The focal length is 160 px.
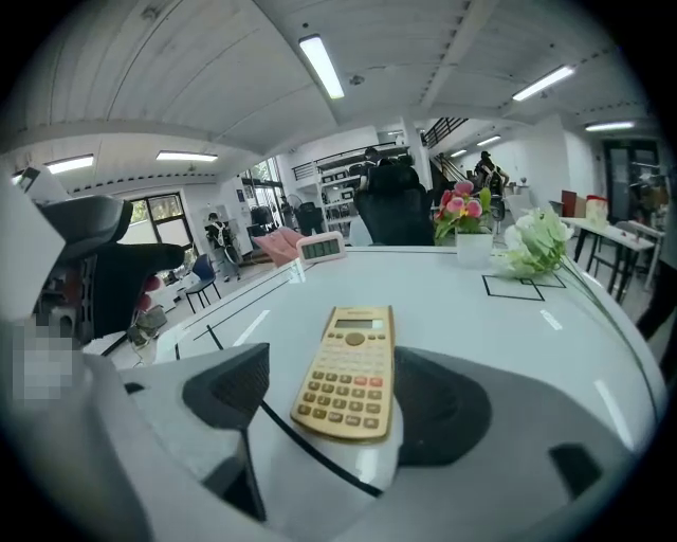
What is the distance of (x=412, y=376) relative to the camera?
62mm

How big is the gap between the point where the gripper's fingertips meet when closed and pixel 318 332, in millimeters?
103

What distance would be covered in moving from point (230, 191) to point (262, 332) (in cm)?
546.0

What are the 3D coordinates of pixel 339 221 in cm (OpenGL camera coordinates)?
(20.1, 106.7, -333.9)

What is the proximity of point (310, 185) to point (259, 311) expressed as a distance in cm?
483.7

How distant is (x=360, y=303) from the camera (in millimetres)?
244

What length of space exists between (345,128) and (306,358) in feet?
13.65

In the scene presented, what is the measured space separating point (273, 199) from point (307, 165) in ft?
4.76

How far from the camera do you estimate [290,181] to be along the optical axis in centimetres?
439.8

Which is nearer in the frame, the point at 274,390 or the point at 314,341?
the point at 274,390

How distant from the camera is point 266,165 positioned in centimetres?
427.8

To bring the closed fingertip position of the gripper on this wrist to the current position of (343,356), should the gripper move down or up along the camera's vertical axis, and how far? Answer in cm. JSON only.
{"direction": "down", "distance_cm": 2.9}

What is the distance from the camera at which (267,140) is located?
2815mm

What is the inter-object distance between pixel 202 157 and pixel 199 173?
1598 mm

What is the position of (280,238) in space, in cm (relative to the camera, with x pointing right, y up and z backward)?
(-51.6, 34.6, -163.4)

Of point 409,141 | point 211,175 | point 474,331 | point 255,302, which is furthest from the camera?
point 211,175

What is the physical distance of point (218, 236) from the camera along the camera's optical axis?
135.93 inches

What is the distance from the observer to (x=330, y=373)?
12.9cm

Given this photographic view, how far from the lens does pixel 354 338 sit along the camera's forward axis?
159mm

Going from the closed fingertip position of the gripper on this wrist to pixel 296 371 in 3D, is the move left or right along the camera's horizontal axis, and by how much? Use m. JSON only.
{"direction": "left", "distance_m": 0.029}

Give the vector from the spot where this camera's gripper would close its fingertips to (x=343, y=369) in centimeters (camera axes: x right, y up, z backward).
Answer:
(1.9, -3.5, -2.3)

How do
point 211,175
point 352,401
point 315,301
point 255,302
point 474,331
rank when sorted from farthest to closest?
1. point 211,175
2. point 255,302
3. point 315,301
4. point 474,331
5. point 352,401

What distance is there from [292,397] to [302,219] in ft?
9.96

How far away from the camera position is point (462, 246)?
237mm

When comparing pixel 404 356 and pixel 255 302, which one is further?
pixel 255 302

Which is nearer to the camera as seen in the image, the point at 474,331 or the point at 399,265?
the point at 474,331

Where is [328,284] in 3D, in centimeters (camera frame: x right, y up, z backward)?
(-0.3, -2.7, -33.0)
